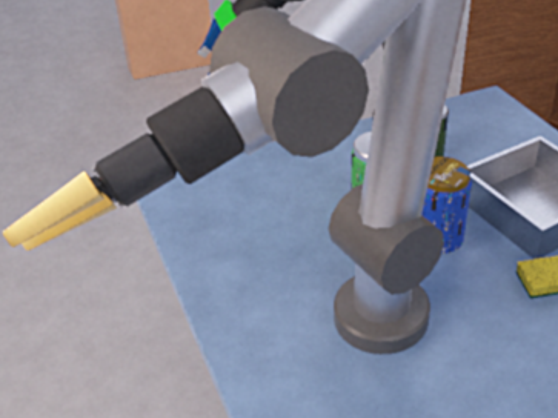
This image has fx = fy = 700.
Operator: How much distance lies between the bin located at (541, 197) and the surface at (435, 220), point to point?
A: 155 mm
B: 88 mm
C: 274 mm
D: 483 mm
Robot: C
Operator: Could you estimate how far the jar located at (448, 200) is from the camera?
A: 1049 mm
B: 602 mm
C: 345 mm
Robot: A
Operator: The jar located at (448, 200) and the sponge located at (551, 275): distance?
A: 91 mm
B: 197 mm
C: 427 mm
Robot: B
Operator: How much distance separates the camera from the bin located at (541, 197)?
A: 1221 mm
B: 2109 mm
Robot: A
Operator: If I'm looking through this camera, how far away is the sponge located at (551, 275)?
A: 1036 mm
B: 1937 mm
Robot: A
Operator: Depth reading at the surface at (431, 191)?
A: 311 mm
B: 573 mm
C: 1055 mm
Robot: C
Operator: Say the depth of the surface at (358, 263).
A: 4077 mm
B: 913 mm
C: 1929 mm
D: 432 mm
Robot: B
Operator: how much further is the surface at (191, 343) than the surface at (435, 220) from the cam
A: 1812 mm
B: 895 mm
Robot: B
